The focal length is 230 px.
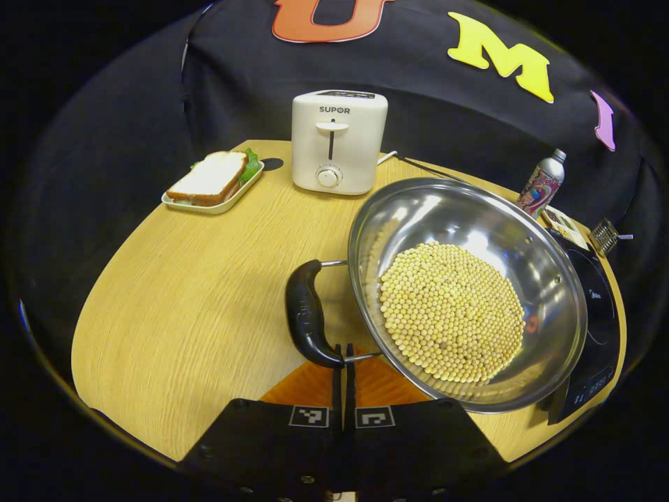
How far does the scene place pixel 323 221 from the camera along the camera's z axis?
0.274 meters

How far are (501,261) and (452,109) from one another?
457mm

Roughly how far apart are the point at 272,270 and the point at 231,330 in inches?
3.16

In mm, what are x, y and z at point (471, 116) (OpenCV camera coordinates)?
(340, -397, 390)

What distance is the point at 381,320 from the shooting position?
181mm

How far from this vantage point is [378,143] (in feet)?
0.809

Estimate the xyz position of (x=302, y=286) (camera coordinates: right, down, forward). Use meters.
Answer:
(-0.019, 0.024, 0.132)

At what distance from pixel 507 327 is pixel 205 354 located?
11.71 inches

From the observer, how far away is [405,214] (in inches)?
9.18

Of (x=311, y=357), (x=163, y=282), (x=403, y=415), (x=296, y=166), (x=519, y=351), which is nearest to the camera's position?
(x=403, y=415)

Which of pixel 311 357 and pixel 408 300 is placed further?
pixel 408 300

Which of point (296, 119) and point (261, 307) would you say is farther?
point (296, 119)

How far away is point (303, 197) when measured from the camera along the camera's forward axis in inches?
12.01

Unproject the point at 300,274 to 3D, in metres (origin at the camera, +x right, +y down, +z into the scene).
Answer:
(-0.022, 0.017, 0.140)

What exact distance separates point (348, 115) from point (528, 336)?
34.9 centimetres

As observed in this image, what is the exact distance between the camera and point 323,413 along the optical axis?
6.2cm

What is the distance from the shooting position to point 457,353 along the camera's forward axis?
0.157 meters

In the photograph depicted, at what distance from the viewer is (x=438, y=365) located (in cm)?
15.0

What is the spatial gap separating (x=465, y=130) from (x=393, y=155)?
240 millimetres

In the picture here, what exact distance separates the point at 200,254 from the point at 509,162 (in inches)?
29.19

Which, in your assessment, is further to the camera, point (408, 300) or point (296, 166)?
point (296, 166)

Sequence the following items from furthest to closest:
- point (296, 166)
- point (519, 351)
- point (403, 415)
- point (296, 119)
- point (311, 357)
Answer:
1. point (296, 166)
2. point (296, 119)
3. point (519, 351)
4. point (311, 357)
5. point (403, 415)

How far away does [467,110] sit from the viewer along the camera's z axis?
38.1 cm
